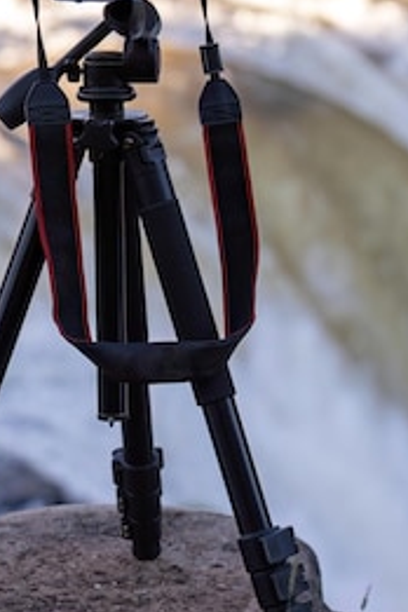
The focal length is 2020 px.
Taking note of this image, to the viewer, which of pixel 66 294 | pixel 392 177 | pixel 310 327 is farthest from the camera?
pixel 392 177

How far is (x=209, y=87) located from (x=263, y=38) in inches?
272

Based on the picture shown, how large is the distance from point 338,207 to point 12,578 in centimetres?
451

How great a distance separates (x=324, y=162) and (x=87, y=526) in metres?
4.55

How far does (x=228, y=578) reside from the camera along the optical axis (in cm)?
269

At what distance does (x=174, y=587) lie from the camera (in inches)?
105

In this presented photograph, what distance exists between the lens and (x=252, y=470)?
2437 mm

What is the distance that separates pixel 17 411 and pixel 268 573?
2797 millimetres

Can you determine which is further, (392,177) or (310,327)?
(392,177)

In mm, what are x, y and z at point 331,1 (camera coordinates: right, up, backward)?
(656, 1561, -10288)

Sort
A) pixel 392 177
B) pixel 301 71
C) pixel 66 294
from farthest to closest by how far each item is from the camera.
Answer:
pixel 301 71 > pixel 392 177 > pixel 66 294

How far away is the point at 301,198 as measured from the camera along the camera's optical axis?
6991 mm

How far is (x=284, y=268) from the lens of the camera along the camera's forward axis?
6560 millimetres

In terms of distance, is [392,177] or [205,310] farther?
[392,177]

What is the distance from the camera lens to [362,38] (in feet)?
31.0

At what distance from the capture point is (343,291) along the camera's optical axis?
6671 mm

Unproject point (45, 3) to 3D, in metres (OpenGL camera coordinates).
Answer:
(-0.83, 1.59, -10.51)

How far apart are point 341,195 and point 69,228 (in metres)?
4.80

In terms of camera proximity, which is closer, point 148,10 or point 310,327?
point 148,10

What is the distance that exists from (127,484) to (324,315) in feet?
12.6

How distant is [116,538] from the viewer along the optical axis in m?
2.81

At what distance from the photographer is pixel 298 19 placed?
980 centimetres

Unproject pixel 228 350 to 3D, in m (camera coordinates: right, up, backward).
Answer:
(0.03, -0.05, -2.35)
